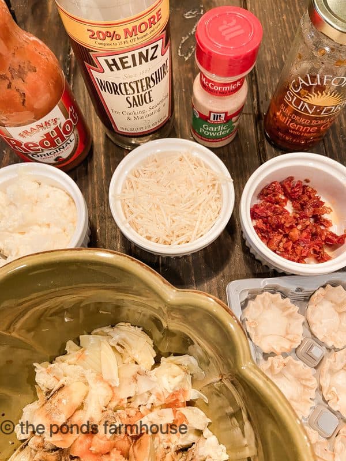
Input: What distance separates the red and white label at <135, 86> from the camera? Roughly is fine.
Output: 37 centimetres
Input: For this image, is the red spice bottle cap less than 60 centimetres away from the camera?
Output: Yep
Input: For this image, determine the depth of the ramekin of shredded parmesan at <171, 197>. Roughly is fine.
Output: 40 centimetres
